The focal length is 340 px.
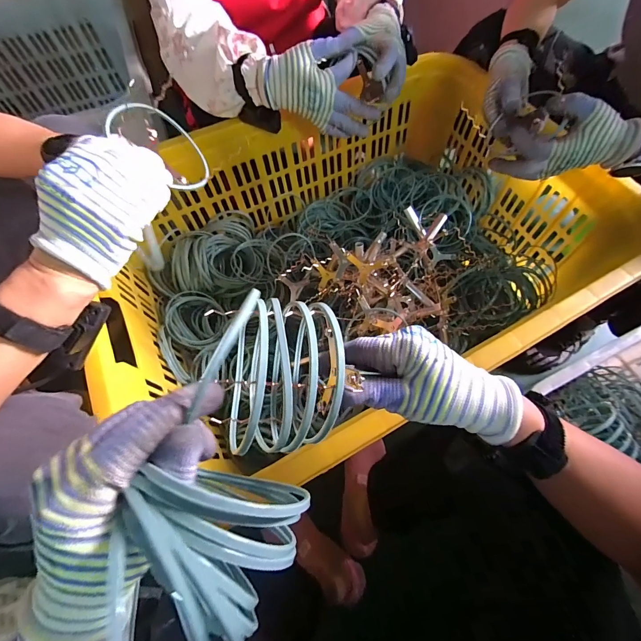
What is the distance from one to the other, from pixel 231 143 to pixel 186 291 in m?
0.298

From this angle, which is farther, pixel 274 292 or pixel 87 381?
pixel 274 292

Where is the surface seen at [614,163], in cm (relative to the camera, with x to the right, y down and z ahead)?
(38.9, -20.8, 41.6)

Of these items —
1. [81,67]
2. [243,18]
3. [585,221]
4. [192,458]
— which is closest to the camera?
[192,458]

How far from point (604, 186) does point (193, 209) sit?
0.737 meters

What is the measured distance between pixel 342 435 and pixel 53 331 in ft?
0.960

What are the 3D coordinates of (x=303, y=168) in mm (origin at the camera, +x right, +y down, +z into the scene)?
(-36, -339, 736)

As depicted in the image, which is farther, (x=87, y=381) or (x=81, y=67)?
(x=81, y=67)

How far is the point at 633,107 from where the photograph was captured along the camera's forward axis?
57.2cm

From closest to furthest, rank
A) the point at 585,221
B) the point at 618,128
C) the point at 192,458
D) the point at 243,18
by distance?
1. the point at 192,458
2. the point at 618,128
3. the point at 585,221
4. the point at 243,18

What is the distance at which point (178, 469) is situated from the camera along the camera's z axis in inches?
7.01

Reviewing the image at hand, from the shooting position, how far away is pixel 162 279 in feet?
2.345

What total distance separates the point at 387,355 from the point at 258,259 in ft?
1.821

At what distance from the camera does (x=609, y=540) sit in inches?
10.79

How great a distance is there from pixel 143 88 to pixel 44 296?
0.600 metres

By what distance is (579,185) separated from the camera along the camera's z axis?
539 mm

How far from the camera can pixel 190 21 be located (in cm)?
51.9

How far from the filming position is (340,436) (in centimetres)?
38.2

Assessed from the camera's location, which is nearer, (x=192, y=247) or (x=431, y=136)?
(x=192, y=247)

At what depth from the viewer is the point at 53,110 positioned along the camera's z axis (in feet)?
3.489

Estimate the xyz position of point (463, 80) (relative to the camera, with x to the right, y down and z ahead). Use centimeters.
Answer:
(28.4, -47.6, 63.0)

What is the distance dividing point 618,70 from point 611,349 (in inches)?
21.12

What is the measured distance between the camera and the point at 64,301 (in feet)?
1.032
